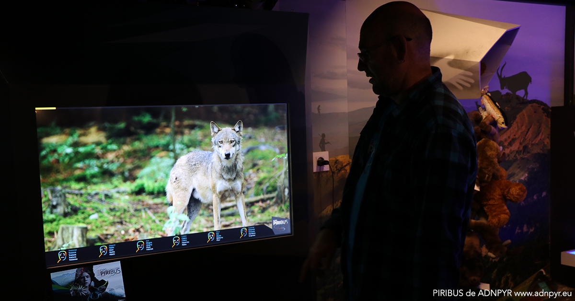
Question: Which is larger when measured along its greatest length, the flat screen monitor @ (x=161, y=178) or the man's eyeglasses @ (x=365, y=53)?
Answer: flat screen monitor

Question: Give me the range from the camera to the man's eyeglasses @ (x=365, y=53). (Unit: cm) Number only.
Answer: 100.5

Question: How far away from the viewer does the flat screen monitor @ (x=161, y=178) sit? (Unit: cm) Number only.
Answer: 137.8

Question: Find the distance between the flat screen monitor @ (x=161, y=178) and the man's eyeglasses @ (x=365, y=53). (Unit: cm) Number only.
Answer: 79.3

